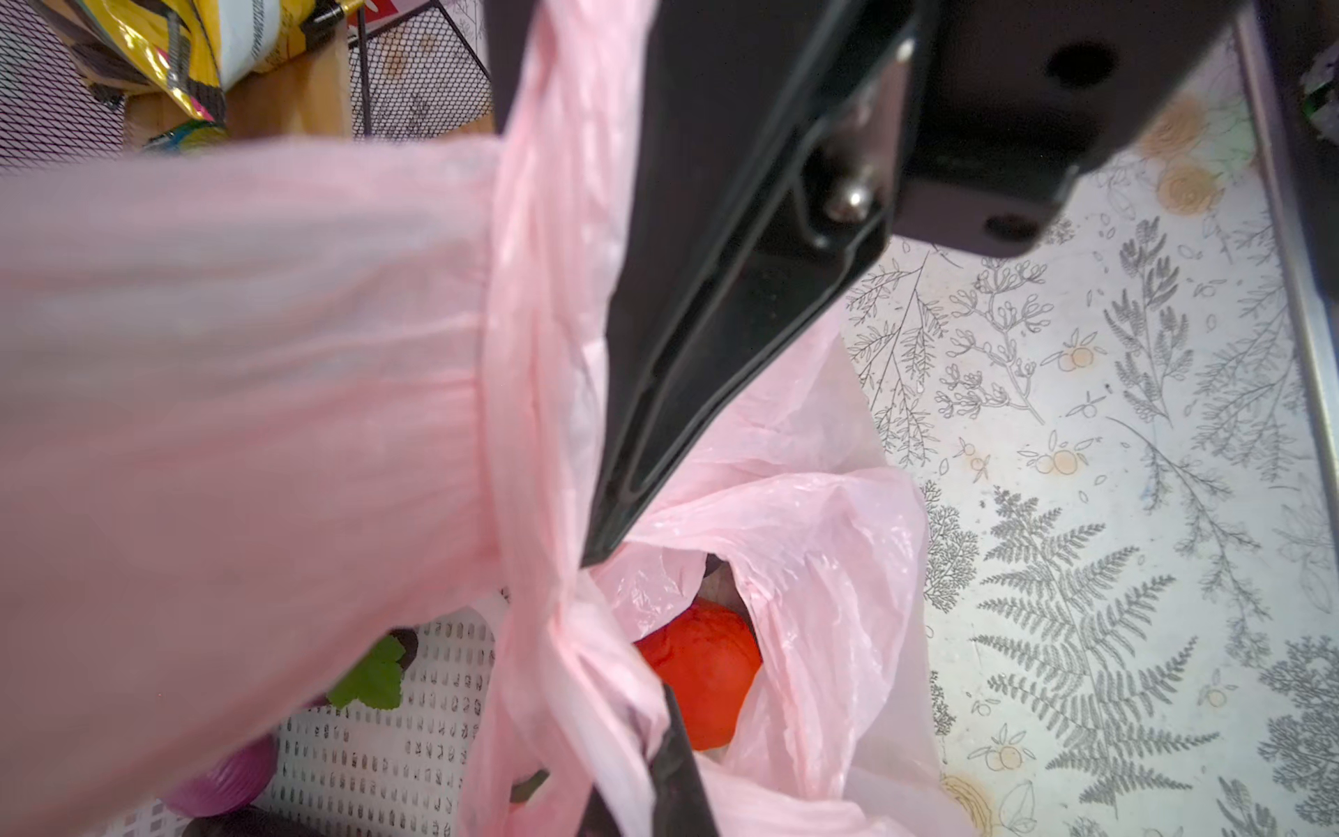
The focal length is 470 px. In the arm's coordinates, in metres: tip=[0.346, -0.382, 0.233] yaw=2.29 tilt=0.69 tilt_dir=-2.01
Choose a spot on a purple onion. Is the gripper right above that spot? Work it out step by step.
Purple onion: at (225, 789)
Going straight down, the gripper lands at: (750, 578)
Gap right in the image ≈ -0.354 m
Gap up in the image ≈ -0.134 m
Image right, in the arm's axes = (cos(yaw), sin(yaw)) = (cos(2.29), sin(2.29)) = (-0.659, 0.752)
Image up, in the arm's axes = (-sin(yaw), cos(yaw)) = (-0.752, -0.659)
Move = gap right × image right + gap up × image up = -0.354 × (-0.659, 0.752) + (-0.134) × (-0.752, -0.659) = (0.334, -0.178) m
Target = tip + move = (0.346, -0.382) + (0.334, -0.178) = (0.680, -0.560) m
Distance to move = √(0.334² + (-0.178)²) = 0.378 m
Lined up (within 0.02 m)? 0.378 ≥ 0.02, so no
